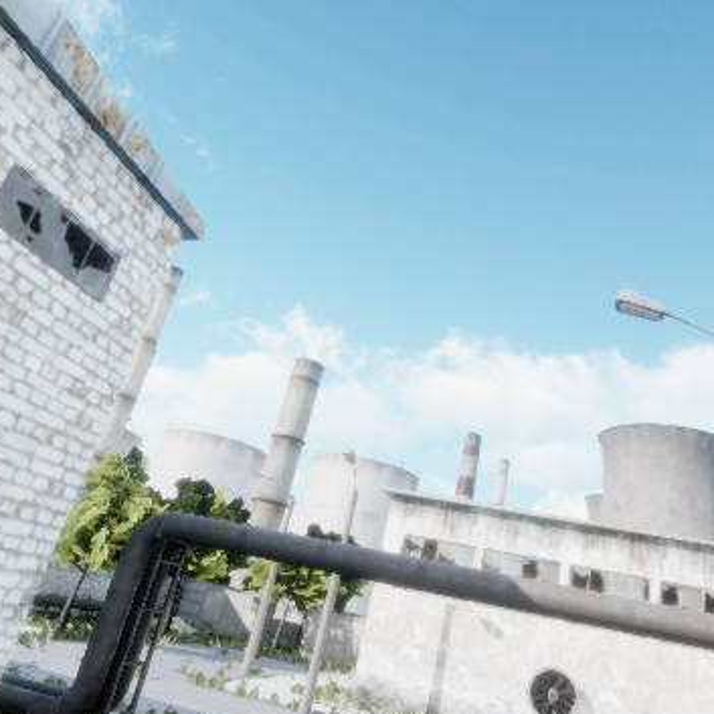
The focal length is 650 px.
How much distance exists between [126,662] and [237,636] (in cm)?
4112

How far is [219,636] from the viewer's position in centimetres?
5246

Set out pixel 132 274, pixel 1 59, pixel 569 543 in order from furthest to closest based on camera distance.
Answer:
1. pixel 569 543
2. pixel 132 274
3. pixel 1 59

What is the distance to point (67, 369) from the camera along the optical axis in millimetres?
12349

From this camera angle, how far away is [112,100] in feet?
39.4

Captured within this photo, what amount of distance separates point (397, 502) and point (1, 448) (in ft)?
81.1

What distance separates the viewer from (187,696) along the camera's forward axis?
25.9 meters

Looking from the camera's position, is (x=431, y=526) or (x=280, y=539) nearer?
(x=280, y=539)

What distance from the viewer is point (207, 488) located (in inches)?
1895

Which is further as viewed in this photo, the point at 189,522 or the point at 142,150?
the point at 189,522

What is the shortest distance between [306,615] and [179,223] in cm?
4776

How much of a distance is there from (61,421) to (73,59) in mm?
6270

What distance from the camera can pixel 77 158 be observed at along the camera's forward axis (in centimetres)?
1187

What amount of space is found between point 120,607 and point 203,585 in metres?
47.1

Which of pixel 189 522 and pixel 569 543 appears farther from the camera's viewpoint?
pixel 569 543

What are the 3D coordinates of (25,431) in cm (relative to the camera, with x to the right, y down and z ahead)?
(-550, 122, 1167)

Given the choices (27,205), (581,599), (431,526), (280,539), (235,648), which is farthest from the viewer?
(235,648)

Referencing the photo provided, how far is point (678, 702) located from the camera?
27.1 m

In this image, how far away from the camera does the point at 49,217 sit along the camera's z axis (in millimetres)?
15545

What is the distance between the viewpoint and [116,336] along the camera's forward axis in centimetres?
1341

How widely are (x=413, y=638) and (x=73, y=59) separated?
2807cm

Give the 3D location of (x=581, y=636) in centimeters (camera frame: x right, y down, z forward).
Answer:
(1034, 1259, 2914)

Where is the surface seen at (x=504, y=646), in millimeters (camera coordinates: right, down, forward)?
(6956, 13193, 29886)
